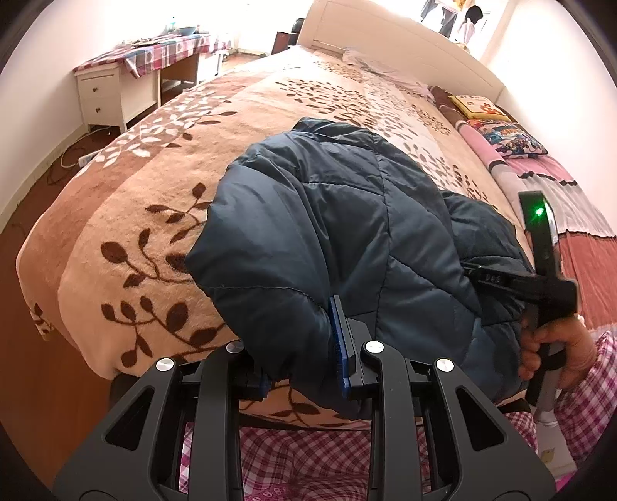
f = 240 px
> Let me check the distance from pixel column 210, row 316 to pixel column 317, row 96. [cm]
60.8cm
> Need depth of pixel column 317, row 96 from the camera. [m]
0.548m
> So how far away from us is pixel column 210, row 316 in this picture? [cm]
18.9cm
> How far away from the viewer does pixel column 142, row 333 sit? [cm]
16.4cm
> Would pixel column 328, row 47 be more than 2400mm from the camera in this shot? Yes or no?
no
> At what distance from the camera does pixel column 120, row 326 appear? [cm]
15.9cm
